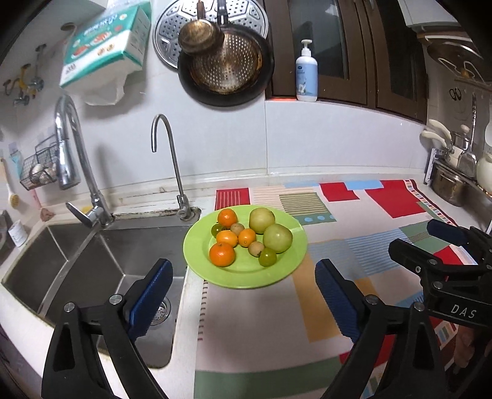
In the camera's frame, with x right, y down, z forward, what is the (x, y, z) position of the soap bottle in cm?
(16.4, -37.2, 36.8)
